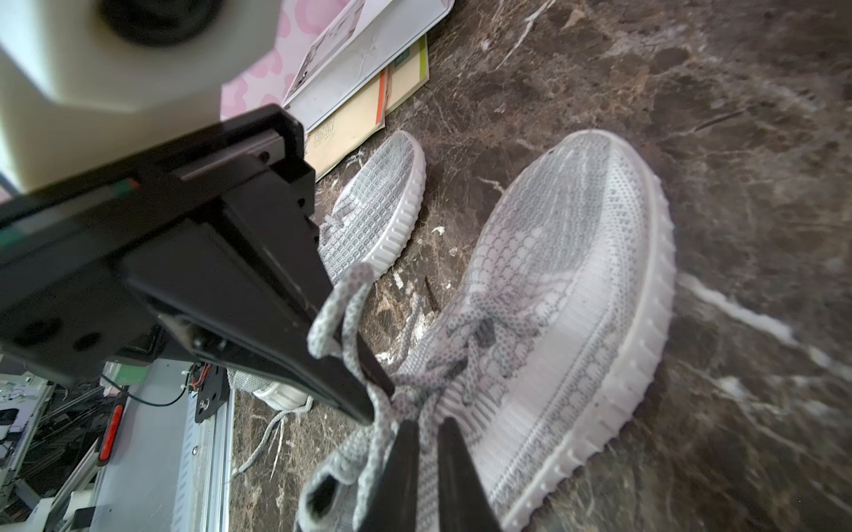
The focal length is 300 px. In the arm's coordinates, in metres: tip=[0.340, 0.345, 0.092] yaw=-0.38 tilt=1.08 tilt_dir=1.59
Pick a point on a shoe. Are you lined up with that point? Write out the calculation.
Shoe: at (534, 361)
Going straight down, the gripper lands at: (518, 437)
Offset right in the picture ~ 0.028 m
Offset up in the picture ~ 0.025 m
Picture right, in the arm's axes = (cos(yaw), sin(yaw)) = (cos(-0.38), sin(-0.38)) = (0.929, -0.371)
Picture up, in the arm's axes = (-sin(yaw), cos(yaw)) = (0.371, 0.929)
Move = offset right * picture right + offset up * picture up = 0.028 * (0.929, -0.371) + 0.025 * (0.371, 0.929) = (0.035, 0.013) m
Target = tip + move = (0.340, 0.345) + (0.035, 0.013) = (0.375, 0.358) m
Distance to move = sqrt(0.035**2 + 0.013**2) = 0.037 m
Lined up (within 0.02 m)? 0.037 >= 0.02, so no
